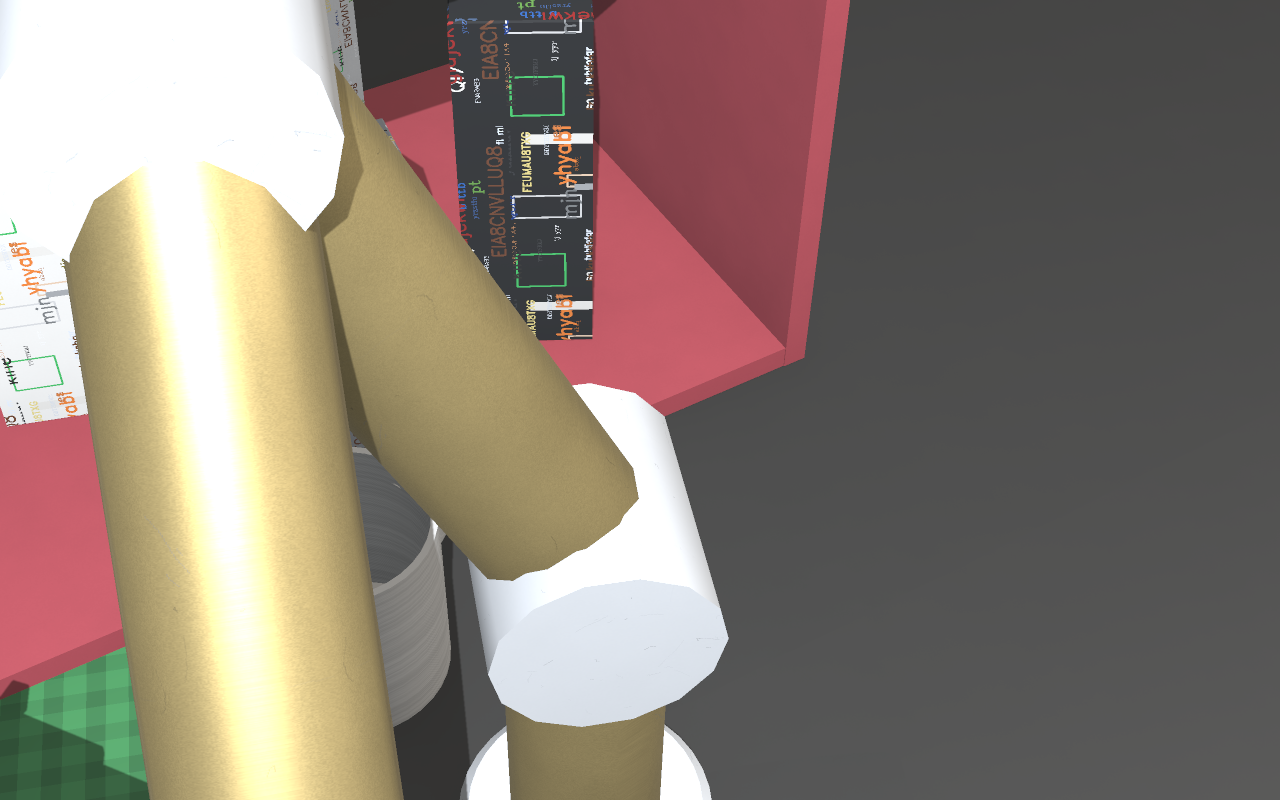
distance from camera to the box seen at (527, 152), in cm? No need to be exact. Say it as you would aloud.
eighty centimetres
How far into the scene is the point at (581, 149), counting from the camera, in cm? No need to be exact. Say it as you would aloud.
eighty centimetres
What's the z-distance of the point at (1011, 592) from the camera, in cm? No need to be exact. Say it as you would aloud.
eighty centimetres
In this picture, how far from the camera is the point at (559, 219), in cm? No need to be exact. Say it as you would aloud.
eighty-three centimetres
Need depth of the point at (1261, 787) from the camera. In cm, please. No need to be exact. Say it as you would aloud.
seventy-four centimetres
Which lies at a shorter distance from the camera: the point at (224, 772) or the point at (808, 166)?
the point at (224, 772)
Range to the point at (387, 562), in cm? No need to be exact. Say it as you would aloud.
seventy-eight centimetres
